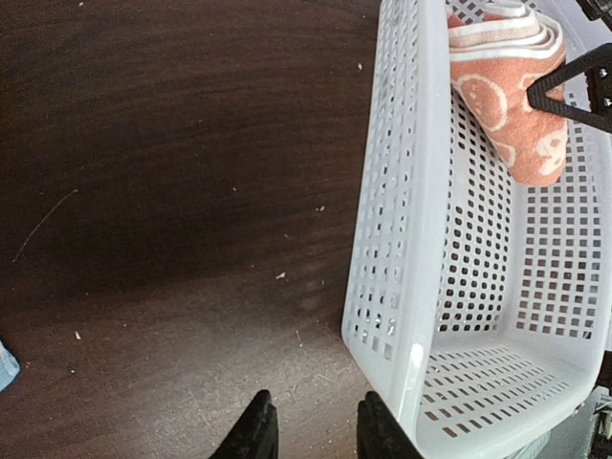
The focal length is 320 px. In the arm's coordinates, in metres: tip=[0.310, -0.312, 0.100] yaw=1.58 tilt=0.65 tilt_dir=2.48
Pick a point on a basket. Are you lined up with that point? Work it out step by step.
Basket: pixel (474, 322)
Spot straight below the gripper: (248, 341)
Error right in the image: about 0.192 m
Error up in the image: about -0.008 m, after correcting for the viewing angle (in raw pixels, the point is above the landing spot)
Image right, in the arm's axes = (cos(yaw), sin(yaw)) = (cos(1.58), sin(1.58)) = (-0.009, 1.000)
Image up, in the arm's axes = (-sin(yaw), cos(yaw)) = (-1.000, -0.009)
Move = error right * image right + error up * image up = 0.192 * (-0.009, 1.000) + (-0.008) * (-1.000, -0.009) = (0.006, 0.192) m
Target = tip + move = (0.310, -0.312) + (0.006, 0.192) = (0.316, -0.120) m
Length of the move = sqrt(0.006^2 + 0.192^2) = 0.192 m
Lined up (within 0.02 m)? 0.192 >= 0.02, so no
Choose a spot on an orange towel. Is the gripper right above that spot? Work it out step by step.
Orange towel: pixel (500, 54)
Spot straight below the gripper: (248, 341)
Error right in the image: about 0.140 m
Error up in the image: about 0.184 m
Image right, in the arm's axes = (cos(yaw), sin(yaw)) = (cos(1.58), sin(1.58)) = (-0.009, 1.000)
Image up, in the arm's axes = (-sin(yaw), cos(yaw)) = (-1.000, -0.009)
Move = error right * image right + error up * image up = 0.140 * (-0.009, 1.000) + 0.184 * (-1.000, -0.009) = (-0.185, 0.138) m
Target = tip + move = (0.310, -0.312) + (-0.185, 0.138) = (0.125, -0.174) m
Length of the move = sqrt((-0.185)^2 + 0.138^2) = 0.231 m
Lined up (within 0.02 m)? 0.231 >= 0.02, so no
